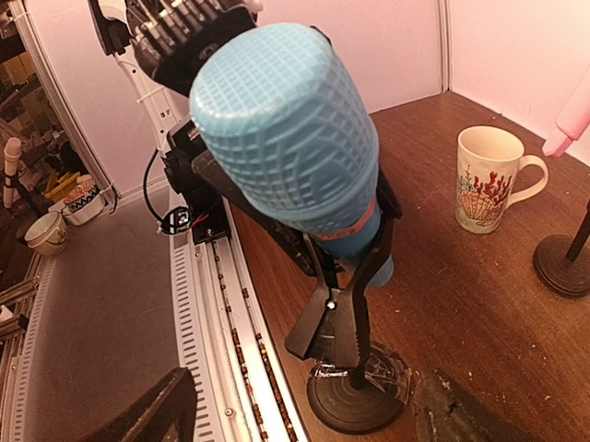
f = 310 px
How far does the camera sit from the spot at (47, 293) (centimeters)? 50.8
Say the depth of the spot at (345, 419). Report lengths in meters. 0.280
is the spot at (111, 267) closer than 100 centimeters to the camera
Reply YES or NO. YES
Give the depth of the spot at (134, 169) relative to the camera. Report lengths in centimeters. 70.4
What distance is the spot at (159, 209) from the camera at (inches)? 25.3
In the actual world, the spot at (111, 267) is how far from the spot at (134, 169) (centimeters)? 28.3
